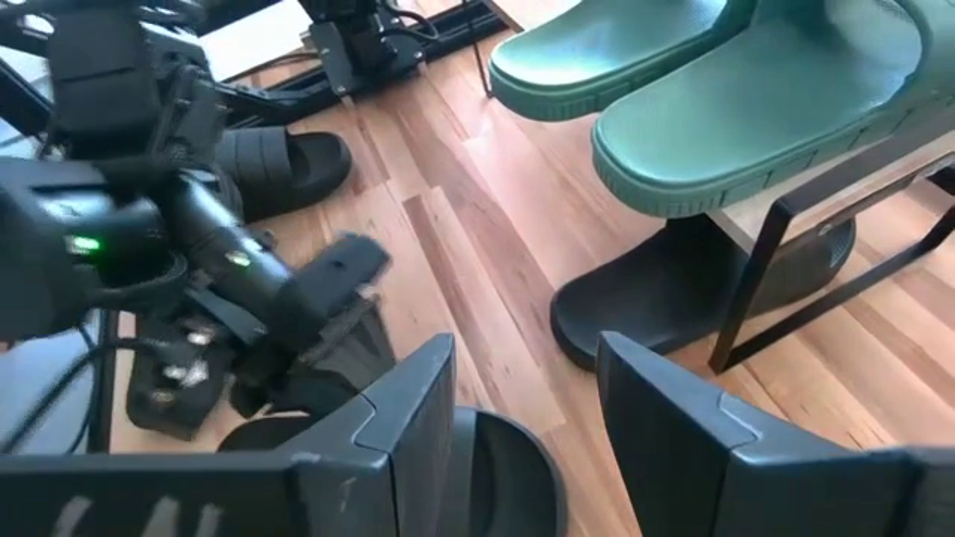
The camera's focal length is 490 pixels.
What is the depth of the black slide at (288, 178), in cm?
54.8
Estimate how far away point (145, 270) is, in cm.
20.2
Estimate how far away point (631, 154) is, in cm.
24.8
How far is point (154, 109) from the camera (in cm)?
21.5
